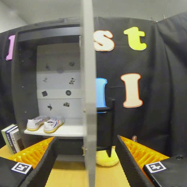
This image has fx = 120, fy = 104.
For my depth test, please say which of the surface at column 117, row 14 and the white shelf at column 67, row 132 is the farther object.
The surface at column 117, row 14
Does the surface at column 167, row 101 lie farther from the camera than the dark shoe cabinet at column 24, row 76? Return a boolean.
True
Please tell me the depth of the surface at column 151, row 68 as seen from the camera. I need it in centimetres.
Roughly 85.0 centimetres
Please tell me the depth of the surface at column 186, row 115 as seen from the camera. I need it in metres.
Roughly 0.642 metres
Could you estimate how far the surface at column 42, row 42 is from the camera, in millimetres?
Roughly 602 millimetres
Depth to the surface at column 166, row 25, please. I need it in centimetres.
Roughly 70.4 centimetres
